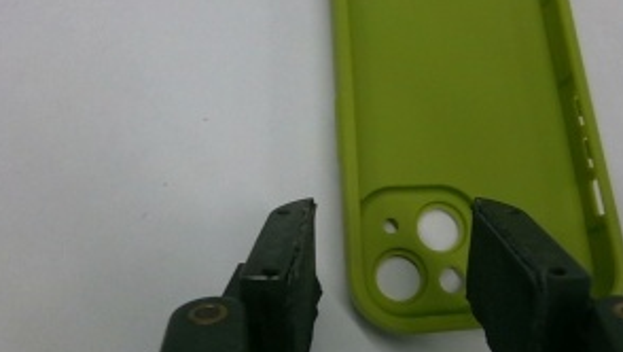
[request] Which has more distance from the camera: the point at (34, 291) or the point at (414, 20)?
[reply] The point at (414, 20) is the more distant one.
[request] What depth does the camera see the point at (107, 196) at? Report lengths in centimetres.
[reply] Around 13.0 cm.
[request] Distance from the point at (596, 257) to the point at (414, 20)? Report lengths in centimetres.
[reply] 9.2 cm
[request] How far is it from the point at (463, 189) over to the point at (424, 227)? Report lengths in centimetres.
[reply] Somewhere around 1.7 cm.
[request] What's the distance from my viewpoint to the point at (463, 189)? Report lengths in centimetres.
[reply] It's roughly 13.3 cm from the lens.
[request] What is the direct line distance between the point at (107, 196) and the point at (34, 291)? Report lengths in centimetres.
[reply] Straight line: 2.9 cm.
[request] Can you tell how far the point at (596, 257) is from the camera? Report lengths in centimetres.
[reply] Somewhere near 12.5 cm.
